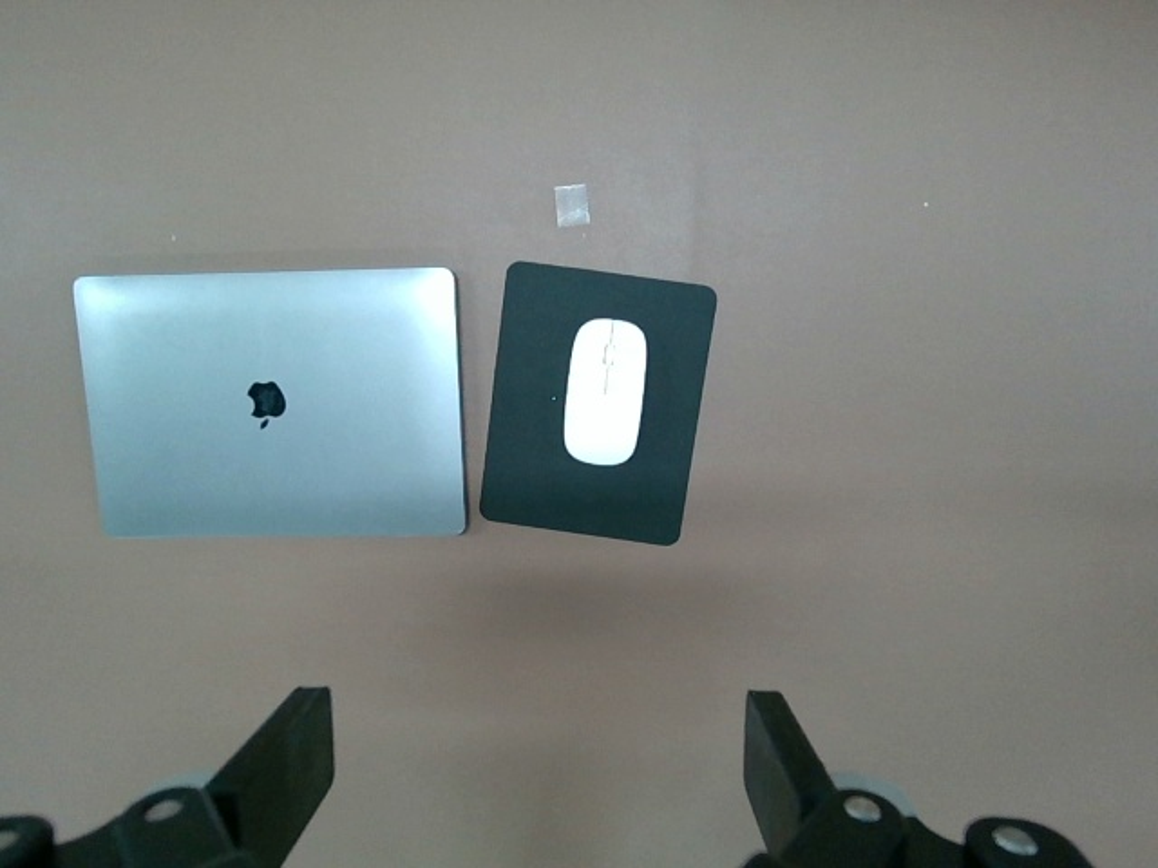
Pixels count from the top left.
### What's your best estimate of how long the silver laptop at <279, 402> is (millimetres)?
Around 304mm.

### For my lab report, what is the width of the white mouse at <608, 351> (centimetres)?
Around 6.1cm.

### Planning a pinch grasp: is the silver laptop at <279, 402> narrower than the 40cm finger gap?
Yes.

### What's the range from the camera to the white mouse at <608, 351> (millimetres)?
Around 542mm.

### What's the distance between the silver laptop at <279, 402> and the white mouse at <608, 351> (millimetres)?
Around 262mm.

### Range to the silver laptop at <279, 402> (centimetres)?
Around 55.1cm.

